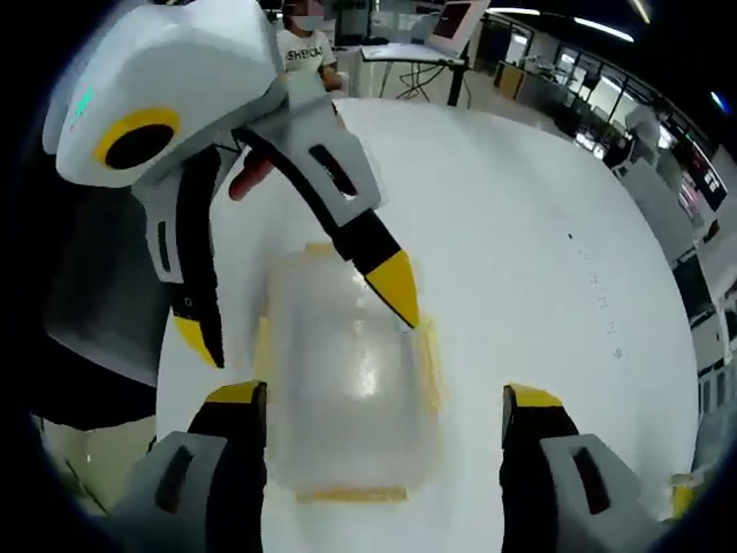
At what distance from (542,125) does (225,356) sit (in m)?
4.412

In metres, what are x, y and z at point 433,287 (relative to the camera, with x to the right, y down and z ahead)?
(0.059, 0.007, 0.254)

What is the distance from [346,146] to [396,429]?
20.8cm

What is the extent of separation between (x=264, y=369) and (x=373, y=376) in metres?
0.104

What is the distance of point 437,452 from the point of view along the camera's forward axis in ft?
0.566

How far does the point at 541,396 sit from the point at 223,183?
1.557 ft

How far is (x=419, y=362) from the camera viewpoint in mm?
214

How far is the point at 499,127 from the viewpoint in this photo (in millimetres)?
509

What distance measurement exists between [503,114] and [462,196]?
3.398 metres

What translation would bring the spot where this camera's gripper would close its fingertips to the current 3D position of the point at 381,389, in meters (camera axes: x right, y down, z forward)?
(-0.008, 0.041, 0.073)

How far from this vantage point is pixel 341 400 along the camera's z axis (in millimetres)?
194

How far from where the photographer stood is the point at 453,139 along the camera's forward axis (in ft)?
1.403

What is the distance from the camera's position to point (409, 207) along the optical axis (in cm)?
31.1

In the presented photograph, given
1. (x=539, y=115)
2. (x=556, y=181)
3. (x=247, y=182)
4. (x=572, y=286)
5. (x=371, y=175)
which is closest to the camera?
(x=371, y=175)

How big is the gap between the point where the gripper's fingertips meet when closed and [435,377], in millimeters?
96

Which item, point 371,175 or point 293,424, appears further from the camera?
point 293,424

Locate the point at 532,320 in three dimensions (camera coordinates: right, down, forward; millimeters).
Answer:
(178, 46, 238)

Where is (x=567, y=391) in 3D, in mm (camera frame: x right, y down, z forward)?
(216, 126, 195)

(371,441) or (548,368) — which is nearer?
(371,441)

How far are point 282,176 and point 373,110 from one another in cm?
32.4

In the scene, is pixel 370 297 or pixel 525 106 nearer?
pixel 370 297

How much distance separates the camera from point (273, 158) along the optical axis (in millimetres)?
83

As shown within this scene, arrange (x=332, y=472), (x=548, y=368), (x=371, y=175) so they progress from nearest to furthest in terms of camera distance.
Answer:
(x=371, y=175) → (x=332, y=472) → (x=548, y=368)

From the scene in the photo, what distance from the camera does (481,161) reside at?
1.287ft

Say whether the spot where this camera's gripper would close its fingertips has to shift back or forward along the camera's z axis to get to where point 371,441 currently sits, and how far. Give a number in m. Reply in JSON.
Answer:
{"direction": "forward", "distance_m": 0.049}

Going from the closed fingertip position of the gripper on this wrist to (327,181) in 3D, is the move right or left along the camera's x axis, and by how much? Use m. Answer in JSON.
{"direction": "left", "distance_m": 0.031}

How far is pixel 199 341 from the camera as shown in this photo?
11.4 cm
